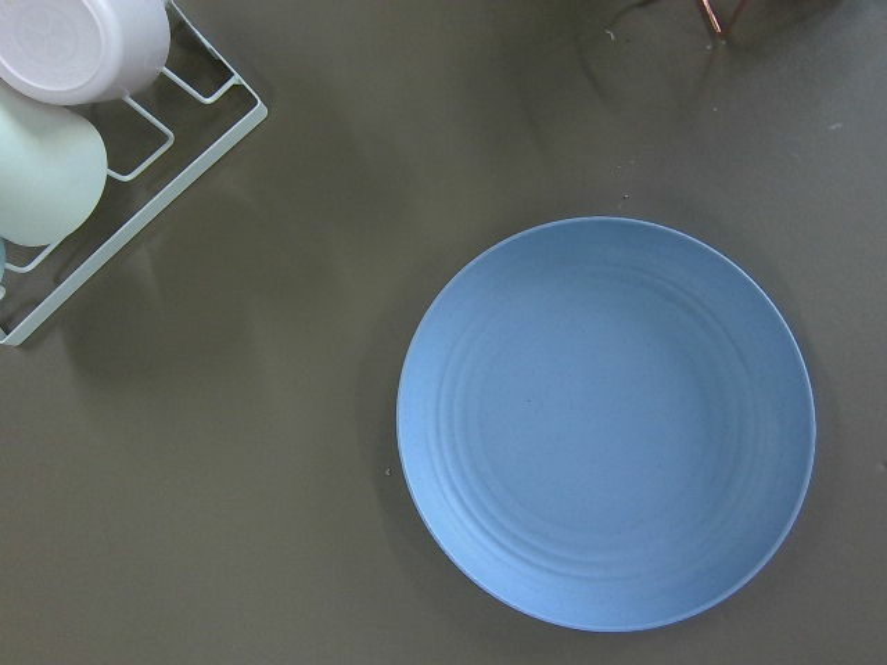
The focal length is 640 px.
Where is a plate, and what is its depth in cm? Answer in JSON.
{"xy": [607, 421], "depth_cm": 37.7}
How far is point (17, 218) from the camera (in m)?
0.313
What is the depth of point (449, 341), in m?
0.381
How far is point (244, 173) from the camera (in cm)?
42.1
